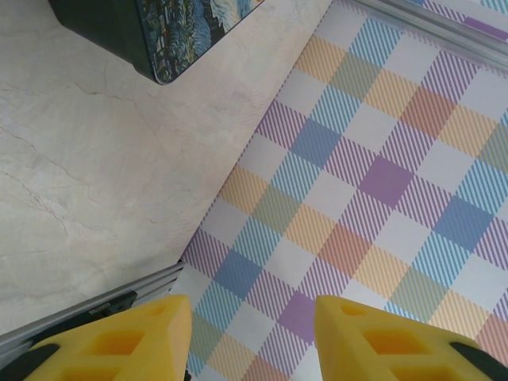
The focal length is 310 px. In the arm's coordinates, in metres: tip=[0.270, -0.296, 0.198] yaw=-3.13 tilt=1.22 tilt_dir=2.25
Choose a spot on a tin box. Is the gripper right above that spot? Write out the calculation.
Tin box: at (183, 32)
Where the gripper would land: left of the image
Offset right in the image ≈ 0.099 m
Offset up in the image ≈ -0.035 m
Image right, in the arm's axes = (cos(yaw), sin(yaw)) = (cos(-3.13), sin(-3.13)) = (-1.000, -0.012)
Image up, in the arm's axes = (-sin(yaw), cos(yaw)) = (0.012, -1.000)
Move = offset right × image right + offset up × image up = 0.099 × (-1.000, -0.012) + (-0.035) × (0.012, -1.000) = (-0.099, 0.034) m
Target = tip + move = (0.270, -0.296) + (-0.099, 0.034) = (0.171, -0.262) m
Length of the move = √((-0.099)² + 0.034²) = 0.105 m
Lined up (within 0.02 m)? 0.105 ≥ 0.02, so no
